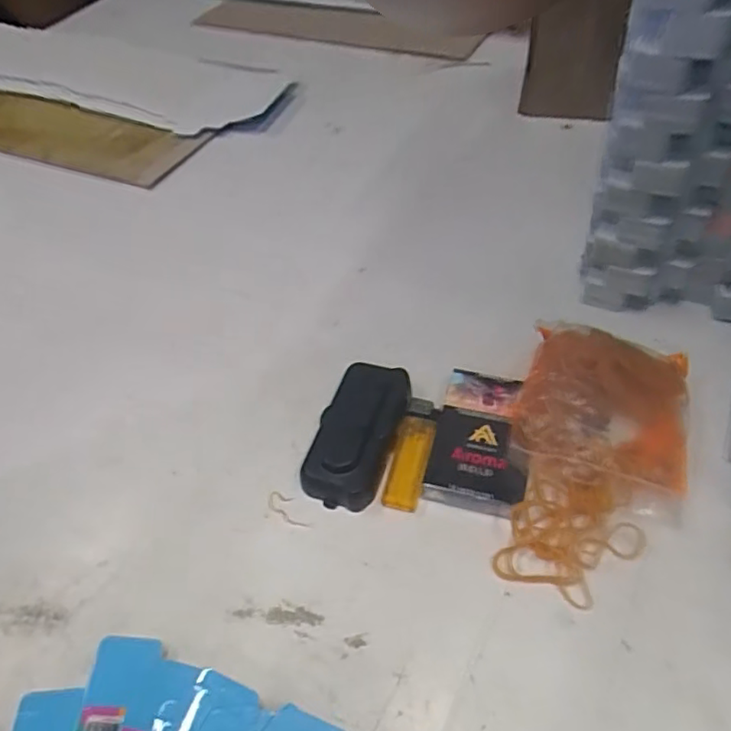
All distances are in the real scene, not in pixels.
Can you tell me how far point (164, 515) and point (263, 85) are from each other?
1.987ft

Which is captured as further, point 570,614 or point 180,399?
point 180,399

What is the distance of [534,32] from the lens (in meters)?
0.678

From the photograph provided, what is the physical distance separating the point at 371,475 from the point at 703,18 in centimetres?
30.8

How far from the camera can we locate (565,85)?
0.641 metres

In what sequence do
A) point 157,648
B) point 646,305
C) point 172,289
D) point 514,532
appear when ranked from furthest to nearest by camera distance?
point 172,289 → point 646,305 → point 514,532 → point 157,648

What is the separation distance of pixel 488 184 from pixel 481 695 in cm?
48.1

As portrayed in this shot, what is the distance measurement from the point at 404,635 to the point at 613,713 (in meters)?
0.110

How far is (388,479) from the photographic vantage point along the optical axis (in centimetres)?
38.1

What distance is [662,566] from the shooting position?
34.1 centimetres

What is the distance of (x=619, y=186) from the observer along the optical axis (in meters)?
0.401

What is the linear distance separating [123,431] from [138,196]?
1.033ft

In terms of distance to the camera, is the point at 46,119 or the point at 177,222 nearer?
the point at 177,222

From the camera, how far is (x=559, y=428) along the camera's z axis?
37.2cm

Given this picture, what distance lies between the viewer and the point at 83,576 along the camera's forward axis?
36.5 centimetres

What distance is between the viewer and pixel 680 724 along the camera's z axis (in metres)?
0.295

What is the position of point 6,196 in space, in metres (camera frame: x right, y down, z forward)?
(-0.390, -0.184, 0.653)

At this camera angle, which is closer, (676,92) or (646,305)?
(676,92)

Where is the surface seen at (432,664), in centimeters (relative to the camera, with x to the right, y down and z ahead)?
(3.5, 15.9, 31.9)

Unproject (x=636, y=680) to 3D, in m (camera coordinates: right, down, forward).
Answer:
(0.139, 0.162, 0.308)

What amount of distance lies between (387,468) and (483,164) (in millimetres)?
397

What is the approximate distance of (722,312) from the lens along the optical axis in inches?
17.76

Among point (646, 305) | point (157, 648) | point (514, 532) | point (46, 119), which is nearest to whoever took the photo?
point (157, 648)
